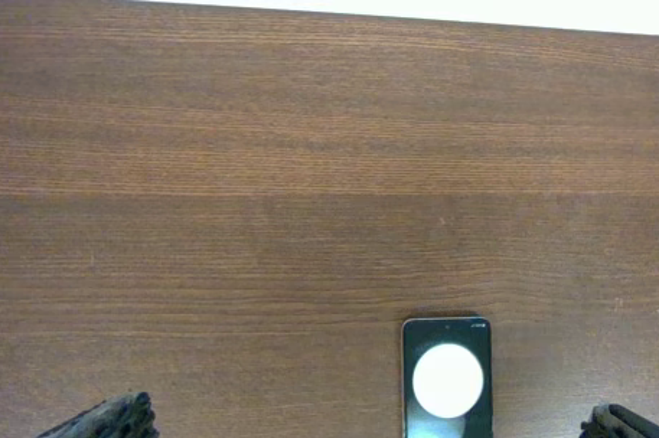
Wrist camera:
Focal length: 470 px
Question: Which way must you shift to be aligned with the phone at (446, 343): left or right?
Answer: right

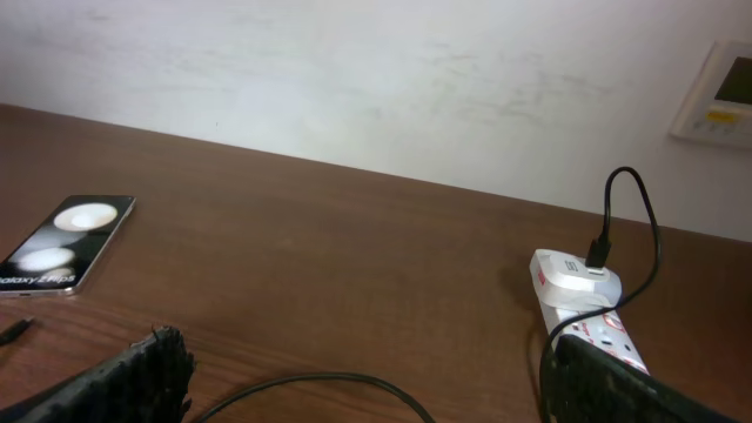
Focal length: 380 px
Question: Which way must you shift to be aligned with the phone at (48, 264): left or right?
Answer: left

